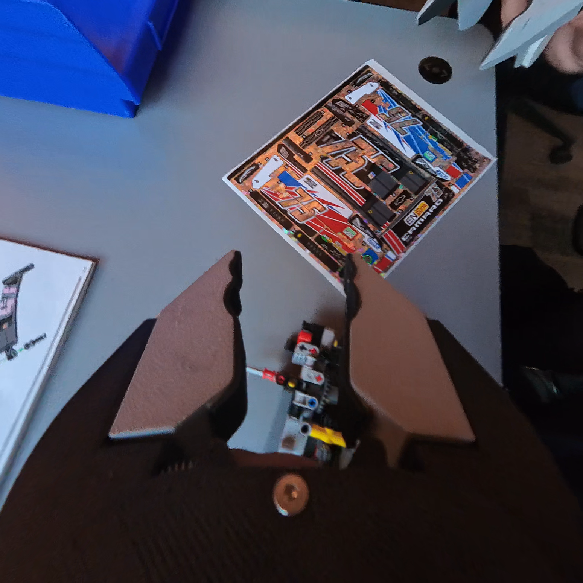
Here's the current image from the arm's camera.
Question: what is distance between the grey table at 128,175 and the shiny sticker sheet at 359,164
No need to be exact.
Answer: 20 cm

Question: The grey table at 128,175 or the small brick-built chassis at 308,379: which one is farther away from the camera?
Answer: the grey table

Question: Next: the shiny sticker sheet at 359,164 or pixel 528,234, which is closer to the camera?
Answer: the shiny sticker sheet at 359,164

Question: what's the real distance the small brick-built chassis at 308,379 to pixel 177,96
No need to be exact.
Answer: 28 cm

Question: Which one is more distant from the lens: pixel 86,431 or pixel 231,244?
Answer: pixel 231,244

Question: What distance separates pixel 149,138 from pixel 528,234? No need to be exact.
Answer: 121 cm

